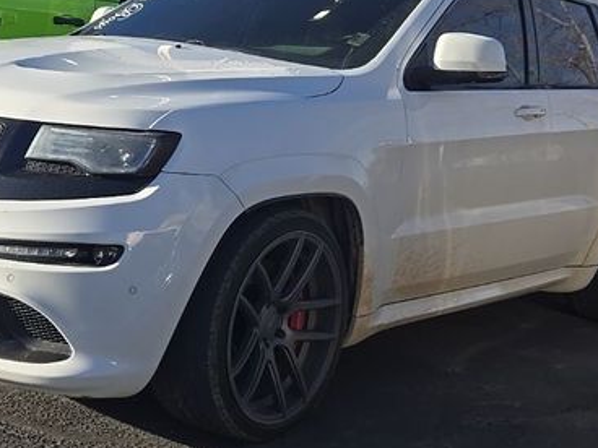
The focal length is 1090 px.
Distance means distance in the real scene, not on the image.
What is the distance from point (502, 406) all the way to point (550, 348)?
0.99 m

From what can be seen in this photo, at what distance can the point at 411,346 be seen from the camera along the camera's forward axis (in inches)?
197

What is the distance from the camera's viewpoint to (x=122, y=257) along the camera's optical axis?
10.2 feet

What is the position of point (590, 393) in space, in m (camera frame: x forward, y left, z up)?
(4.64, -1.20, -0.70)

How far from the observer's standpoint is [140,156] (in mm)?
3175

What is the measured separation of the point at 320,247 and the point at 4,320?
110 cm

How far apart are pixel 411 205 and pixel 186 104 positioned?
1125mm

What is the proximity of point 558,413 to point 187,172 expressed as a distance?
6.41ft

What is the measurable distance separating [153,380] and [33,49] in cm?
136

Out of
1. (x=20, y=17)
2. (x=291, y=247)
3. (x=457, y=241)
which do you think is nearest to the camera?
(x=291, y=247)

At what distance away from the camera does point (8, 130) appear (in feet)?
10.5

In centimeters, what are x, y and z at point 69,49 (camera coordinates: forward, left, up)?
(402, 86, 65)

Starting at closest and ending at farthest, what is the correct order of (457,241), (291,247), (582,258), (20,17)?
1. (291,247)
2. (457,241)
3. (582,258)
4. (20,17)

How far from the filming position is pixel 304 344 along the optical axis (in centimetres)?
382

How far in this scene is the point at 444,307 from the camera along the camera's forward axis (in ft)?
14.5

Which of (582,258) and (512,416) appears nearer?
(512,416)

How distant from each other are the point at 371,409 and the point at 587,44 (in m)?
2.33

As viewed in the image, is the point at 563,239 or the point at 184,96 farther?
the point at 563,239

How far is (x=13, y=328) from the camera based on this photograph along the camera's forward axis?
126 inches

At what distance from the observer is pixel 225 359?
11.2ft

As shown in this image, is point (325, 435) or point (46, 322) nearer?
point (46, 322)

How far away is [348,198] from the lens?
150 inches

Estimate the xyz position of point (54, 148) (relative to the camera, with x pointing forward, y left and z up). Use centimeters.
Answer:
(317, 72, 22)
